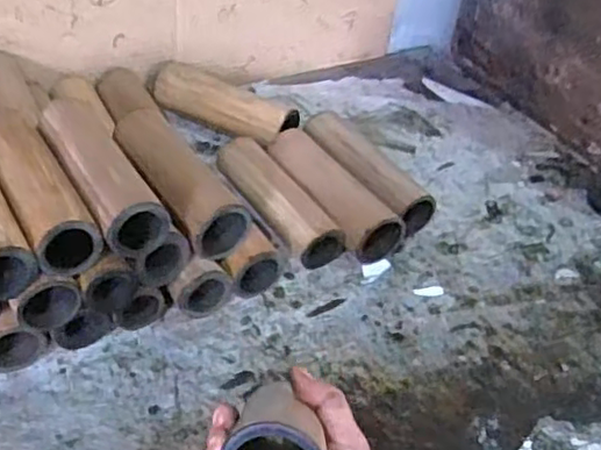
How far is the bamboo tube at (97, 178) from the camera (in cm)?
60.5
